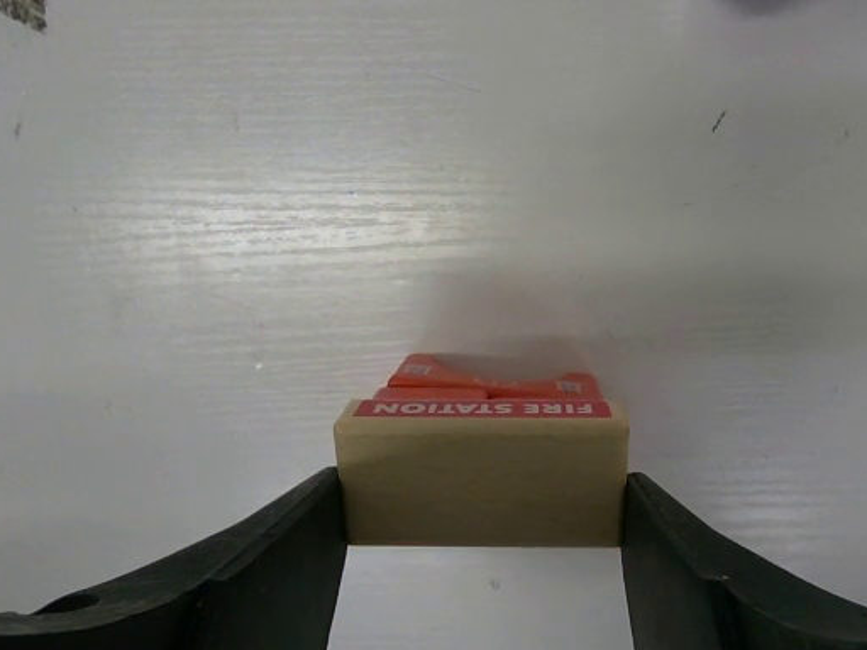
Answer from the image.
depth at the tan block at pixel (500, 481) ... 14 centimeters
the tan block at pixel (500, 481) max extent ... 6 centimeters
